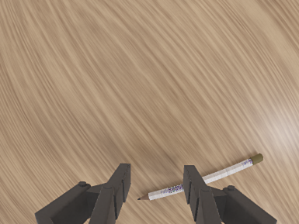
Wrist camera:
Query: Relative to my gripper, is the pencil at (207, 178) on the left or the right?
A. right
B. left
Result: A. right
